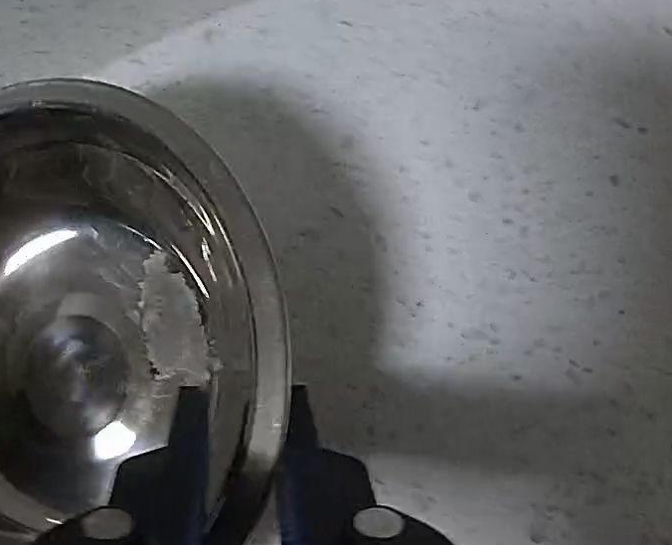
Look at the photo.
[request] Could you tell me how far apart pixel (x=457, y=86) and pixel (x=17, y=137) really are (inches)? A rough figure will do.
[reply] roughly 4 inches
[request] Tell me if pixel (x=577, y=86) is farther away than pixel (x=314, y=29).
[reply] no
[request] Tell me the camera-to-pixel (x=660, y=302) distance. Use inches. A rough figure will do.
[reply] roughly 5 inches
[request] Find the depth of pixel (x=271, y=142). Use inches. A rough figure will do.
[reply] roughly 6 inches
